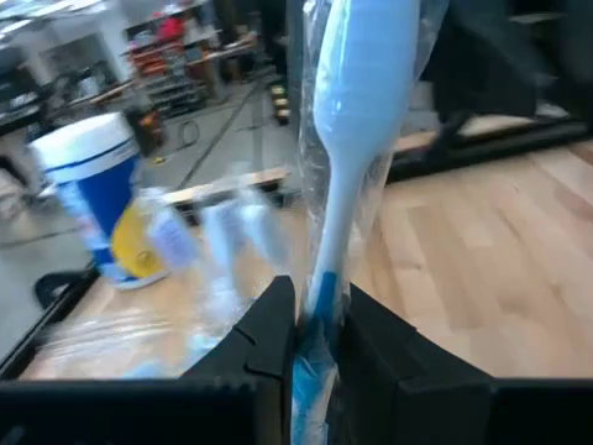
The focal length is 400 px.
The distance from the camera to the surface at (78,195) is thirty-eight centimetres.
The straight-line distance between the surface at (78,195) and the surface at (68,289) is sixteen centimetres.
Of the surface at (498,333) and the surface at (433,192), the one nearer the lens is the surface at (498,333).
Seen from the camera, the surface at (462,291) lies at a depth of thirty-two centimetres.
